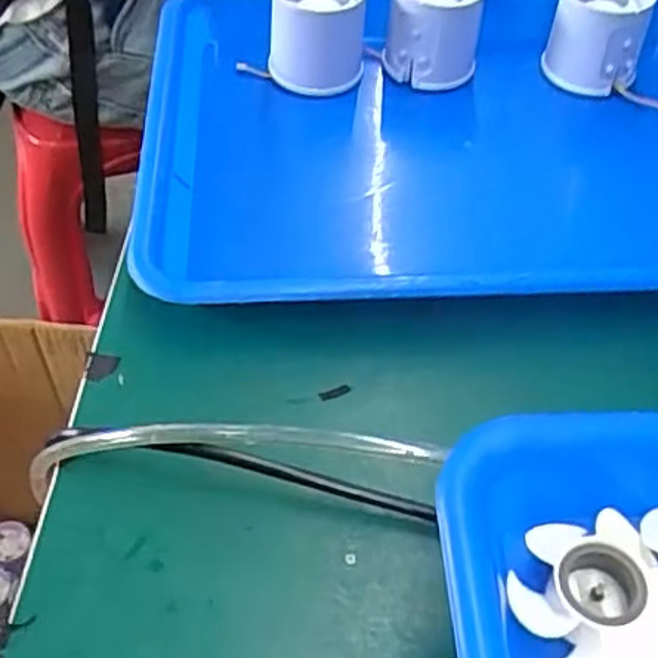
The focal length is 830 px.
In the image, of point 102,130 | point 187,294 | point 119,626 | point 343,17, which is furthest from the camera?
point 102,130

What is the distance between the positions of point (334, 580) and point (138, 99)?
2.235 ft

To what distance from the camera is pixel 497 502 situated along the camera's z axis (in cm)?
23.2

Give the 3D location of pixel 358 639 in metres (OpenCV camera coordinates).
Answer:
(0.010, 0.107, 0.288)

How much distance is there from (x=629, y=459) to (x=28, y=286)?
44.86 inches

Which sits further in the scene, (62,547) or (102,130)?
(102,130)

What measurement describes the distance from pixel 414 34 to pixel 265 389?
23.1 cm

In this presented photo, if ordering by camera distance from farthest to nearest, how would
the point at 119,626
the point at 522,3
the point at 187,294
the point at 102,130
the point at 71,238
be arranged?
the point at 71,238 → the point at 102,130 → the point at 522,3 → the point at 187,294 → the point at 119,626

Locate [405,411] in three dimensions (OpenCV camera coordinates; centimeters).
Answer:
(3.3, 3.5, 35.2)

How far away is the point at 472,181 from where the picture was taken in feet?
1.72

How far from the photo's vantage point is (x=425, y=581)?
0.989ft

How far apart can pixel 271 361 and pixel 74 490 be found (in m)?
0.09

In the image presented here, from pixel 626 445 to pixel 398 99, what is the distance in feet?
0.99

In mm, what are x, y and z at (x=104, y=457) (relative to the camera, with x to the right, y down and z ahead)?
(-88, 50, 328)

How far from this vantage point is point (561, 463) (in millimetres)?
237

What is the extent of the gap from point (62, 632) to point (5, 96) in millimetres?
749

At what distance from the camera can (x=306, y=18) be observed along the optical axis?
0.44 m

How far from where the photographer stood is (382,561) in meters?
0.31

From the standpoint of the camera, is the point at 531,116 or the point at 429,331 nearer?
the point at 429,331

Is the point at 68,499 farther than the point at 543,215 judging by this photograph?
No

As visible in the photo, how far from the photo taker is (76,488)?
12.79 inches

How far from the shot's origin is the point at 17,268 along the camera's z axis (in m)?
1.22

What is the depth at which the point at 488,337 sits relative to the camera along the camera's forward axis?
1.193 feet
